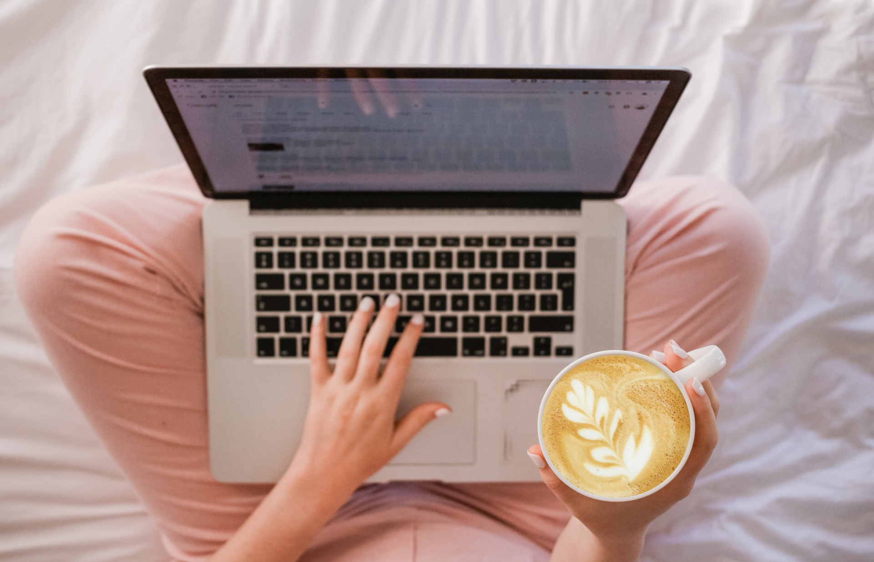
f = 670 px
> Is the white mug seen at column 697, row 370 at a shallower depth than the laptop seen at column 410, row 232?
(1) Yes
(2) No
1
> the spot at column 418, row 441 vs the laptop screen, which is further away
(1) the spot at column 418, row 441
(2) the laptop screen
1
> Camera-to-laptop keyboard range?
(1) 264 millimetres
(2) 556 millimetres
2
> I'd like the distance from the camera to the spot at column 192, row 102.
(1) 470 millimetres
(2) 733 millimetres
(3) 1142 millimetres
(4) 1780 millimetres
1
> what is distance between the white mug seen at column 697, row 370 and the spot at column 97, row 95
(1) 287 millimetres
(2) 1239 millimetres
(3) 597 millimetres
3
> How far is the spot at column 345, row 452 from where the picture was taken?
(1) 546 millimetres
(2) 306 millimetres
1
> How far does the spot at column 97, row 95 lie from the point of view of this shot?
(1) 1264 millimetres
(2) 653 millimetres
2
